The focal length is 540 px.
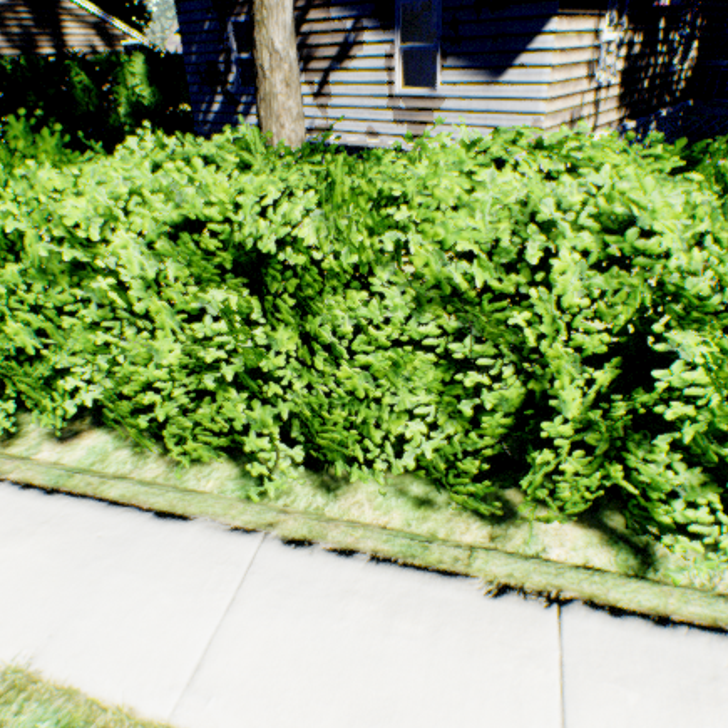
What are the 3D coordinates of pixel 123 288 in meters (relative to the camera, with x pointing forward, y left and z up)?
(3.44, 1.58, 0.49)

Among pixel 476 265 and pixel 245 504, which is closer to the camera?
pixel 476 265

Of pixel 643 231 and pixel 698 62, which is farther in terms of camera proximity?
pixel 698 62

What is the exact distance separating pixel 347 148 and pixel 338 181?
10.1 metres

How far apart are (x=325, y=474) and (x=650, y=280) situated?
547 cm

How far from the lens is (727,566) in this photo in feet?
10.9

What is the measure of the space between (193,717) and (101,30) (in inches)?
1143

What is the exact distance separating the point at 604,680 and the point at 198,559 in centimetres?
232

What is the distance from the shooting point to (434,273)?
2707 mm

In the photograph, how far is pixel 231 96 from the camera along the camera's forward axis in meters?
13.7

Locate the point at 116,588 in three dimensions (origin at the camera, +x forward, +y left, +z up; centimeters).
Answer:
(312, 148, -133)

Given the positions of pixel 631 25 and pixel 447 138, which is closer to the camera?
pixel 447 138

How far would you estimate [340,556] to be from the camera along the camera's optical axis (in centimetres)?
330

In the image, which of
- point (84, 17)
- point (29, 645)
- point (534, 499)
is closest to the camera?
point (29, 645)

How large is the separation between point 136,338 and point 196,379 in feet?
1.60

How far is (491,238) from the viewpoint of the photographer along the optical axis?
276 cm

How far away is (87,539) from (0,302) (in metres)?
1.72

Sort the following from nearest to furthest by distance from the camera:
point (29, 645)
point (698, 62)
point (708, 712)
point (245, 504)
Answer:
point (708, 712) < point (29, 645) < point (245, 504) < point (698, 62)

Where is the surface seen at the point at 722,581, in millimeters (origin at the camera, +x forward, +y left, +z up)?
(3232, -2097, -1279)

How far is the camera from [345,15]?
10.7 m

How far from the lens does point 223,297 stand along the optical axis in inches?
129

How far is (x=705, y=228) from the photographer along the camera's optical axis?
244 cm

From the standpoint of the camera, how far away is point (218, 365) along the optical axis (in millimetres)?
3558
